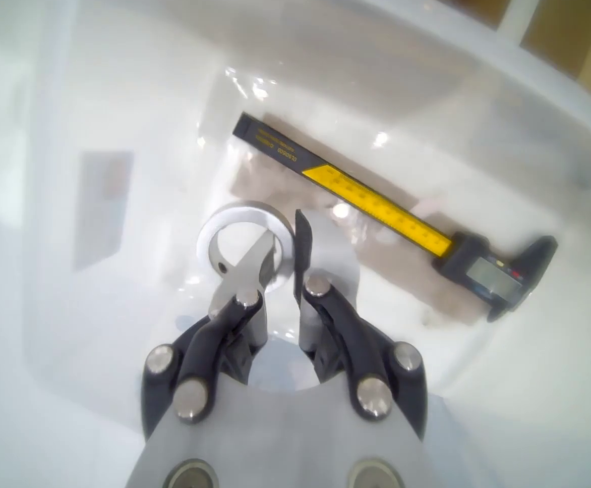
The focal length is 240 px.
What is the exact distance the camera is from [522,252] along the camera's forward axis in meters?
0.170

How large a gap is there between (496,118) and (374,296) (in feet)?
0.470

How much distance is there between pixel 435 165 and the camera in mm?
156

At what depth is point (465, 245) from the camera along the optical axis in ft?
0.512

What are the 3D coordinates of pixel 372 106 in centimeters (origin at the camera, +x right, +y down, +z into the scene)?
(4.8, -8.5, 14.6)

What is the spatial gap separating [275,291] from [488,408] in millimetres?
230

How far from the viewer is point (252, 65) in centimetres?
14.3

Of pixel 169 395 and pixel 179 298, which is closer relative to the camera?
pixel 169 395

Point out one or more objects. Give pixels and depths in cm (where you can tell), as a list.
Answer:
- clear bin (123, 77)
- caliper (375, 194): 15.7 cm
- metal ring (240, 211)

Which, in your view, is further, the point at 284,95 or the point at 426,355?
the point at 426,355

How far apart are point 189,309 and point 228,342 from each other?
0.148 metres

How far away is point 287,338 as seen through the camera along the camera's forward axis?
0.207 meters

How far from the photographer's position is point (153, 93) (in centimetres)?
15.3

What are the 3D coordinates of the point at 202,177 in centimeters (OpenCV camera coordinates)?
(-6.7, -4.7, 16.8)

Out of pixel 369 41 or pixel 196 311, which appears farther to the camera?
pixel 196 311

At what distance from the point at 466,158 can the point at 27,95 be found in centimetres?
31.9

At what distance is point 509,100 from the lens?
0.464ft

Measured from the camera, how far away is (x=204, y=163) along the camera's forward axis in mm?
165
